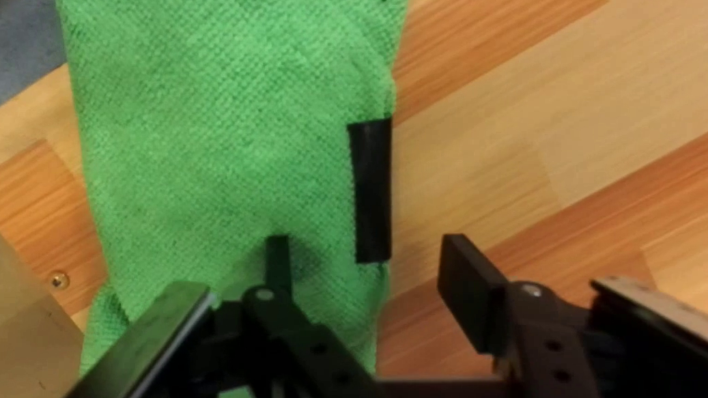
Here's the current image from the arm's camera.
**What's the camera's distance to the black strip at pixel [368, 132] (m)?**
Approximately 0.16 m.

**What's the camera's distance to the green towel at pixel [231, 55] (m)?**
Approximately 0.15 m.

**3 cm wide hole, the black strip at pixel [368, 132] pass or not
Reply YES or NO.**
YES

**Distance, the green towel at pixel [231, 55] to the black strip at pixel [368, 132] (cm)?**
My estimate is 5 cm.

